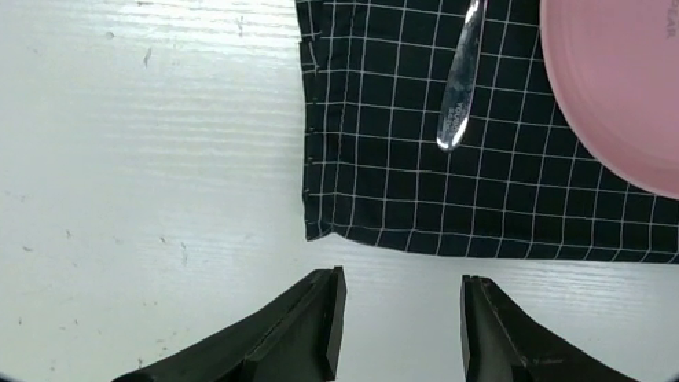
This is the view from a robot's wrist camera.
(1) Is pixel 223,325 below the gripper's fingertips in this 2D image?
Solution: yes
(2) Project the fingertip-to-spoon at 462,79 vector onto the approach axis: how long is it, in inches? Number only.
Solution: 6
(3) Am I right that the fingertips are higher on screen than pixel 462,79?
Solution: no
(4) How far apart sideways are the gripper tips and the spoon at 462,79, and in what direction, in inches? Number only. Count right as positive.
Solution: 1
